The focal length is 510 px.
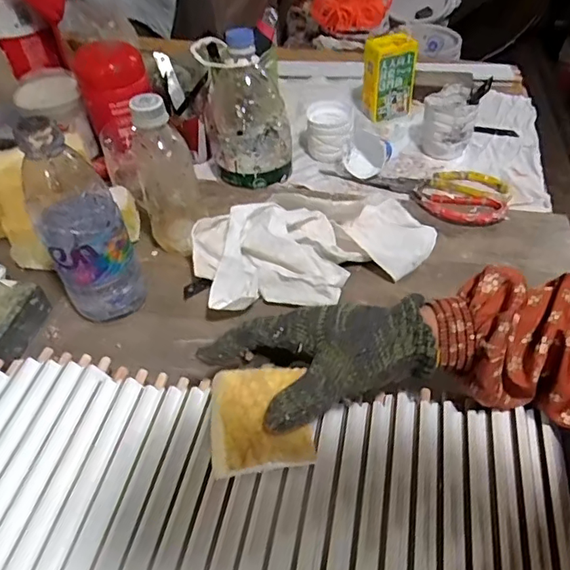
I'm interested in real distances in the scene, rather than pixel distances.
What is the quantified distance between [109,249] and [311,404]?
0.238 metres

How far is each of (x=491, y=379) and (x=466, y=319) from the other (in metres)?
0.044

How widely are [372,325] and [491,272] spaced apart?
0.306 ft

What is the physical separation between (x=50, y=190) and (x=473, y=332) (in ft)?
1.100

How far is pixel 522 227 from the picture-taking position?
56.8 cm

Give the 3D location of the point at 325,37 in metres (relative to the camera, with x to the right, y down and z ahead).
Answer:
(0.157, -0.933, 1.958)

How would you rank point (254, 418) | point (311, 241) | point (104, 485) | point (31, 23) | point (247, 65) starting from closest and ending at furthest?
point (254, 418)
point (104, 485)
point (311, 241)
point (247, 65)
point (31, 23)

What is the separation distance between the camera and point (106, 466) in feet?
1.220

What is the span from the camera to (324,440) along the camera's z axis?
0.368 m

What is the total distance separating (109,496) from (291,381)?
15.0 cm

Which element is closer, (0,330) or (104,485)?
(104,485)

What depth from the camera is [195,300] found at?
528 mm

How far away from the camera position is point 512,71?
83.7 cm

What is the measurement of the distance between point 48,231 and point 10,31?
406 mm

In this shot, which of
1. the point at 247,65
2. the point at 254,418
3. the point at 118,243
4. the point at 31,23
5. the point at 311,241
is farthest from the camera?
the point at 31,23

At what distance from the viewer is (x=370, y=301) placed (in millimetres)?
517

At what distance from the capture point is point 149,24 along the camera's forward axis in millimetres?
1316

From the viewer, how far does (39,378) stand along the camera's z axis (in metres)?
0.421

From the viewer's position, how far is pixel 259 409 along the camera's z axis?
329mm

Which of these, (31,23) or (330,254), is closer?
(330,254)

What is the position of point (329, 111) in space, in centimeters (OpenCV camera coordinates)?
(6.0, -22.9, 68.3)

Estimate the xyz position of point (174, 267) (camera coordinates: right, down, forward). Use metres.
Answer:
(-0.117, -0.018, 0.561)

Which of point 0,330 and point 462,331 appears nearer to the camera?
point 462,331
